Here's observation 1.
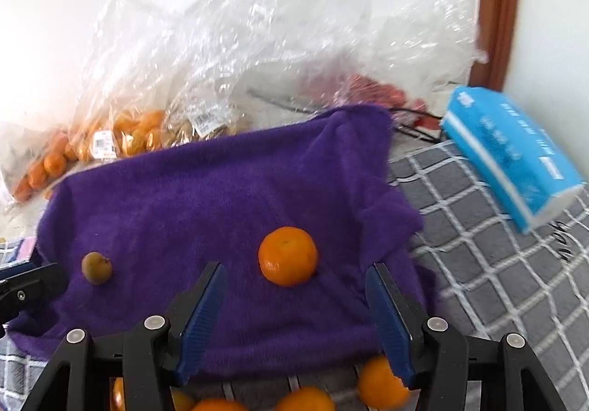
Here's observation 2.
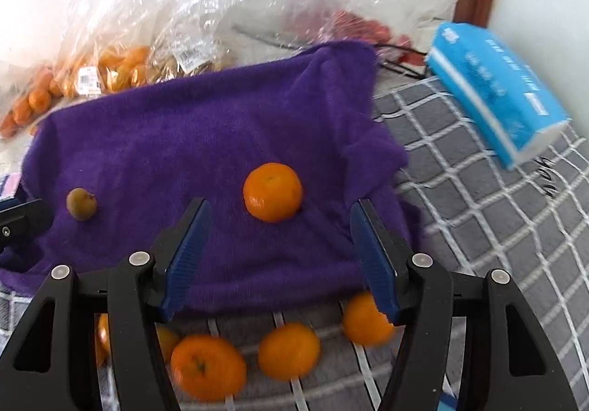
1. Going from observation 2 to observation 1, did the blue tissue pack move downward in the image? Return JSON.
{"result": "yes"}
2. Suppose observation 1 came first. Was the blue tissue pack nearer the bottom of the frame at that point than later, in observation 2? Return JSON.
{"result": "yes"}
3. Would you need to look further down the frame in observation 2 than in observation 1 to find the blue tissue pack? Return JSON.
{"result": "no"}
